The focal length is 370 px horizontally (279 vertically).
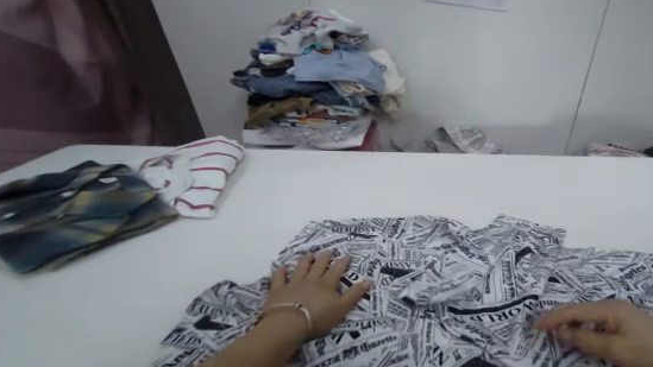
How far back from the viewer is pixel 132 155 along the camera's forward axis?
918mm

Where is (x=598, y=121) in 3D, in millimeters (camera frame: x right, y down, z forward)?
(1122, -352, 1289)

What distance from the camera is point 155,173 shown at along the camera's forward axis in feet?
2.748

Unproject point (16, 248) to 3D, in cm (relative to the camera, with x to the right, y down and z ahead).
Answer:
(-37.4, 11.1, 64.2)

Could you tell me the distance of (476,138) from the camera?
1.427 m

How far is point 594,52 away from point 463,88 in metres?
0.524

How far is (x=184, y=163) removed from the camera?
2.814 ft

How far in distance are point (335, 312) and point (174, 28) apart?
151.7cm

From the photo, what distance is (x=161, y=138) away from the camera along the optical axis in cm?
207.6

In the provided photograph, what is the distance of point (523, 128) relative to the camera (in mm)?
1382

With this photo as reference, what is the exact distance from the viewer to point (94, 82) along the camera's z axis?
168.7cm

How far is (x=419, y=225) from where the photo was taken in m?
0.588

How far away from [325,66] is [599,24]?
3.213 ft

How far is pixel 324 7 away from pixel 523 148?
1.031 metres

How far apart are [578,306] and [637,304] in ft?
0.515

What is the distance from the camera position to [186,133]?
6.270ft

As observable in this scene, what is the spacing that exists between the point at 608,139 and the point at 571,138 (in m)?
0.182

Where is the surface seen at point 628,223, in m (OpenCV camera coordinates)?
(0.522, 0.096, 0.526)
